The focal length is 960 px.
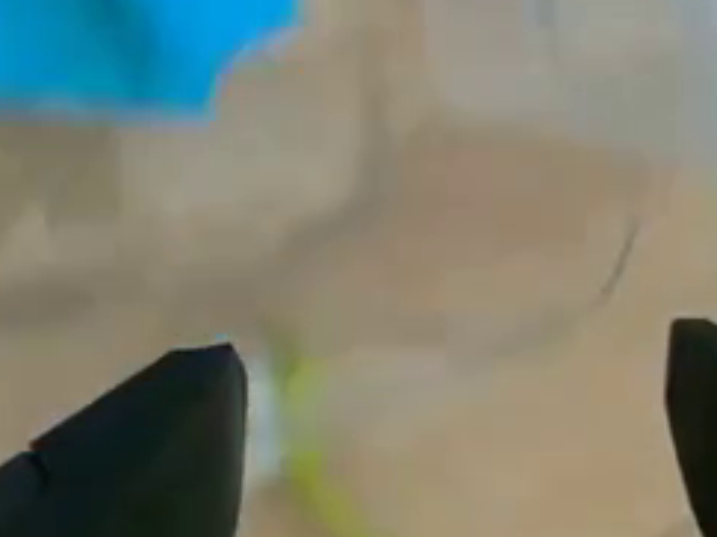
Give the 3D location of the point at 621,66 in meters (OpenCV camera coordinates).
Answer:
(0.097, -0.075, 0.348)

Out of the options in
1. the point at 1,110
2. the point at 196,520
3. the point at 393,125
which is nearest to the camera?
the point at 196,520

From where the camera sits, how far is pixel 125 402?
0.086m

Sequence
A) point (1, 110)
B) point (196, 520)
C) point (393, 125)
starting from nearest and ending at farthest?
point (196, 520) < point (1, 110) < point (393, 125)

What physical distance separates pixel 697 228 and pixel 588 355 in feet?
0.226

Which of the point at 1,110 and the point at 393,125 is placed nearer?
the point at 1,110

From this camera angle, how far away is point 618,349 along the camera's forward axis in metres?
0.367

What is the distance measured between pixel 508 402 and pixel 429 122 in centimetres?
10.6

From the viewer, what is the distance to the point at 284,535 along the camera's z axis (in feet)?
1.042

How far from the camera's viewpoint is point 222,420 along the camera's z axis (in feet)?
0.313

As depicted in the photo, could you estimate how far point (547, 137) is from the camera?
339 mm

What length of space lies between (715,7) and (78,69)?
248mm

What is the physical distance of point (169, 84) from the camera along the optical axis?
247 millimetres

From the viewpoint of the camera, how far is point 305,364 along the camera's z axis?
12.29 inches

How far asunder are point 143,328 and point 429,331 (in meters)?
0.098

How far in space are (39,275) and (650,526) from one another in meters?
0.256

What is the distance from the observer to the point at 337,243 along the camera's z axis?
311 mm

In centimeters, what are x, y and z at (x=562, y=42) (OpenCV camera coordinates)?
(7.3, -8.1, 33.6)

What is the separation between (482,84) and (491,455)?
0.132 m

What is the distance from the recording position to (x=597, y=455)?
370mm

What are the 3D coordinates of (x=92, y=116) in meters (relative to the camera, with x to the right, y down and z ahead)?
(-0.077, -0.044, 0.273)
